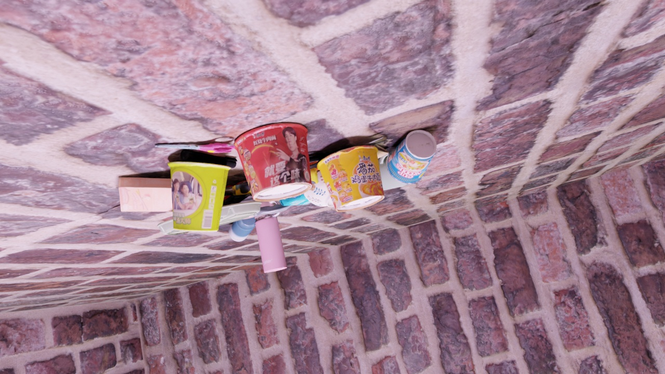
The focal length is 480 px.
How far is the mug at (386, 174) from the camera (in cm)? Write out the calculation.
Opposite edges: (388, 155), (396, 188)
True size across the line of sight ≈ 8.3 cm
Size in the image = √((396 − 388)² + (188 − 155)²) = 34 px
Depth = focal length × true size ÷ size in the image = 480 × 8.3 ÷ 34 = 117.2 cm
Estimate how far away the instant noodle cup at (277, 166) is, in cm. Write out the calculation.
Opposite edges: (271, 123), (271, 201)
True size across the line of sight ≈ 14.0 cm
Size in the image = 201 − 123 = 78 px
Depth = focal length × true size ÷ size in the image = 480 × 14.0 ÷ 78 = 86.2 cm
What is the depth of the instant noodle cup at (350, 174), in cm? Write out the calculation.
Opposite edges: (316, 168), (378, 151)
True size across the line of sight ≈ 13.9 cm
Size in the image = √((378 − 316)² + (168 − 151)²) = 64 px
Depth = focal length × true size ÷ size in the image = 480 × 13.9 ÷ 64 = 104.2 cm
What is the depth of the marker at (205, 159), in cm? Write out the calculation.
Opposite edges: (180, 154), (236, 162)
True size across the line of sight ≈ 10.5 cm
Size in the image = √((236 − 180)² + (162 − 154)²) = 57 px
Depth = focal length × true size ÷ size in the image = 480 × 10.5 ÷ 57 = 88.4 cm
